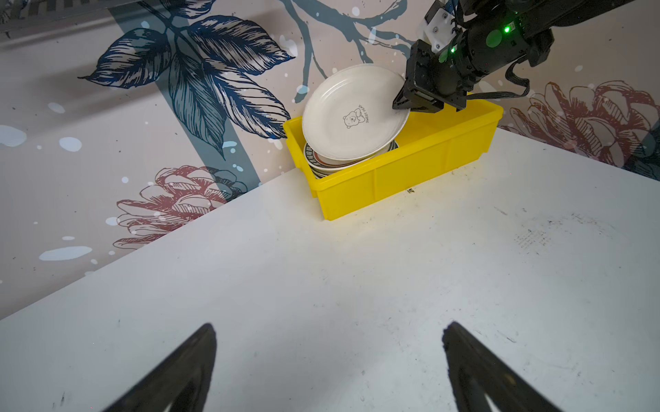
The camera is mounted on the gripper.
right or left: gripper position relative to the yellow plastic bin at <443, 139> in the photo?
left

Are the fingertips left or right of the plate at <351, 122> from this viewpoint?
left

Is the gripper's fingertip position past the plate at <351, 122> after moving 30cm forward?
no

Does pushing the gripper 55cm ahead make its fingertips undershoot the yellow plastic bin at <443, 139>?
no

